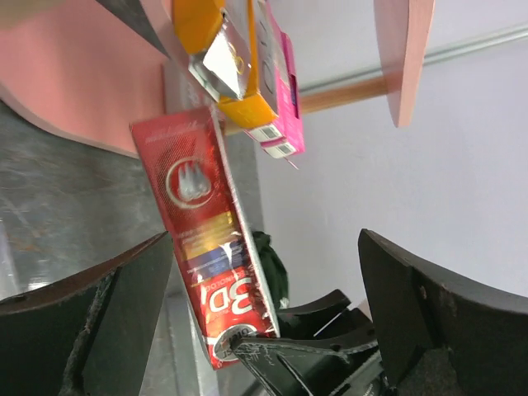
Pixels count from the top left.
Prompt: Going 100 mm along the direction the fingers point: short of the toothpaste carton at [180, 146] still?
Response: Nope.

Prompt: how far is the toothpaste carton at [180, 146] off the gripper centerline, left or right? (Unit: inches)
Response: 2.2 left

